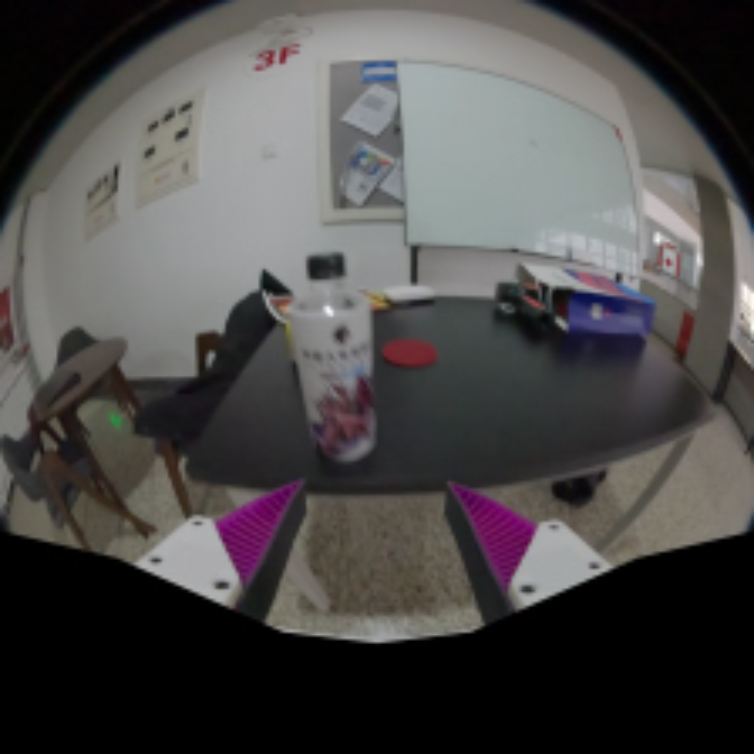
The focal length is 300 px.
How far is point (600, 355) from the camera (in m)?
0.477
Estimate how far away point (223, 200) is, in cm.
121.3
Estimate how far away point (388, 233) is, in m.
1.343
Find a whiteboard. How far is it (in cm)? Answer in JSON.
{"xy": [489, 159], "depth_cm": 81.6}
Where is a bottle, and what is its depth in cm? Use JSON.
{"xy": [331, 324], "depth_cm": 21.2}
